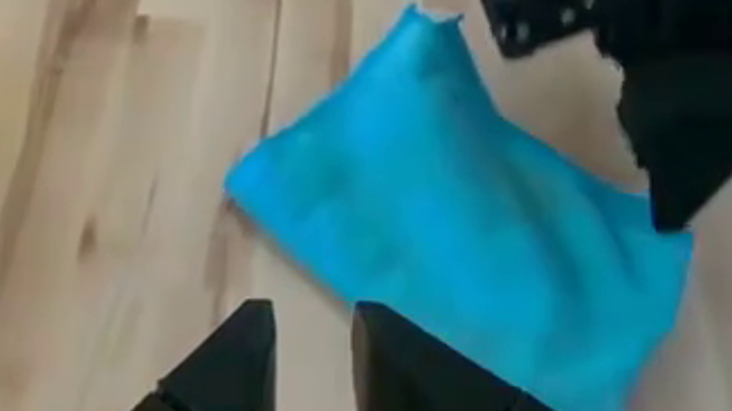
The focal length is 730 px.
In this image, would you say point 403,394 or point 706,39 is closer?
point 403,394

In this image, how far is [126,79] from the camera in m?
0.403

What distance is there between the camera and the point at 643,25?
12.34 inches

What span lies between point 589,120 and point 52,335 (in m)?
0.310

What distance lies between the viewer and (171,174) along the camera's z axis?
1.233ft

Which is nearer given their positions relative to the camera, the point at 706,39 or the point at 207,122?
the point at 706,39

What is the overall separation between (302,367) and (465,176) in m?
0.123

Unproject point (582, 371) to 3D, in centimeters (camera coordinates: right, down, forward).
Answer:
(9.2, 7.2, 33.5)

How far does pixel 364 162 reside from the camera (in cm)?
37.6

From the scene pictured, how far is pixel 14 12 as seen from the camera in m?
0.417

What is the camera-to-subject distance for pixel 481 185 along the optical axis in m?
0.370

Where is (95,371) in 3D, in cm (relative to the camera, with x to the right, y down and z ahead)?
(-12.4, 7.6, 31.9)

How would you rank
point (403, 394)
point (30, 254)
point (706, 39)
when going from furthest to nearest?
point (30, 254), point (706, 39), point (403, 394)

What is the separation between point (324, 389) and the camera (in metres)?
0.332

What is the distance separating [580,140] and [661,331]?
0.119 meters

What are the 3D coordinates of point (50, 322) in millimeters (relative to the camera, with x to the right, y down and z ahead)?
(-150, 56, 326)

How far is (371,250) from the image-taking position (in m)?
0.354

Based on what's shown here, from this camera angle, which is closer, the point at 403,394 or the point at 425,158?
the point at 403,394

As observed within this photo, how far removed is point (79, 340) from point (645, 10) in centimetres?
28.2

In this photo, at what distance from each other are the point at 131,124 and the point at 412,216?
16.1cm

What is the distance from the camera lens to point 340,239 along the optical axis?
0.354 m

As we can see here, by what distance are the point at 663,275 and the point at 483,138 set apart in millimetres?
105

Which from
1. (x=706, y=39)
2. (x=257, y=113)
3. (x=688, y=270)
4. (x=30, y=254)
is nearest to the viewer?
(x=706, y=39)
